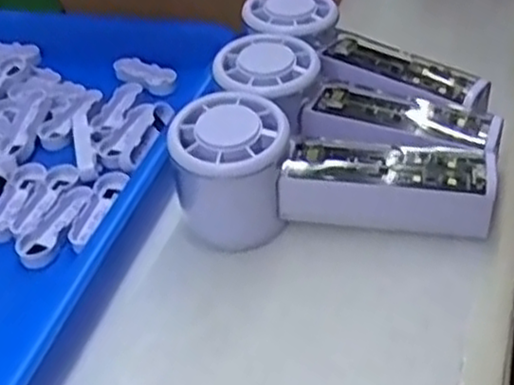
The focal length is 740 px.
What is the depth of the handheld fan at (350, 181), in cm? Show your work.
Edge pixels: (174, 171), (497, 171)
True size ≈ 15.8 cm
Size in pixels = 497 - 174 = 323 px
Depth = focal length * true size / size in pixels = 740 * 15.8 / 323 = 36.2 cm
